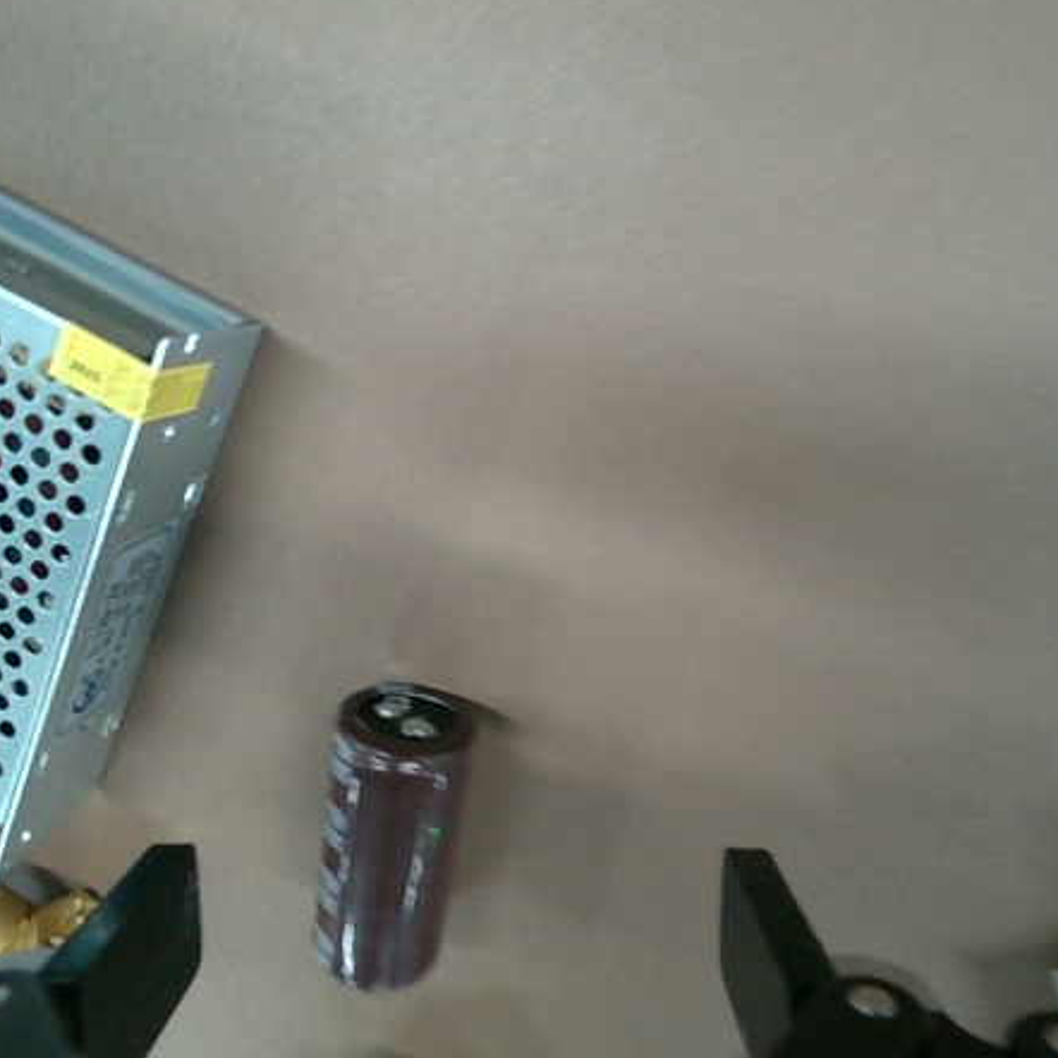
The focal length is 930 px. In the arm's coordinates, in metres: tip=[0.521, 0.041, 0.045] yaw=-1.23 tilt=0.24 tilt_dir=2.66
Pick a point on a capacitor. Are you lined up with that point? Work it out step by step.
Capacitor: pixel (400, 733)
Spot straight below the gripper: (511, 767)
Error right in the image ≈ -0.020 m
Error up in the image ≈ 0.017 m
Image right, in the arm's axes = (cos(yaw), sin(yaw)) = (cos(-1.23), sin(-1.23)) = (0.334, -0.942)
Image up, in the arm's axes = (-sin(yaw), cos(yaw)) = (0.942, 0.334)
Move = error right × image right + error up × image up = -0.020 × (0.334, -0.942) + 0.017 × (0.942, 0.334) = (0.009, 0.025) m
Goal = tip + move = (0.521, 0.041) + (0.009, 0.025) = (0.530, 0.066) m
Distance to move = √(0.009² + 0.025²) = 0.027 m
Lined up (within 0.02 m)? 0.027 ≥ 0.02, so no
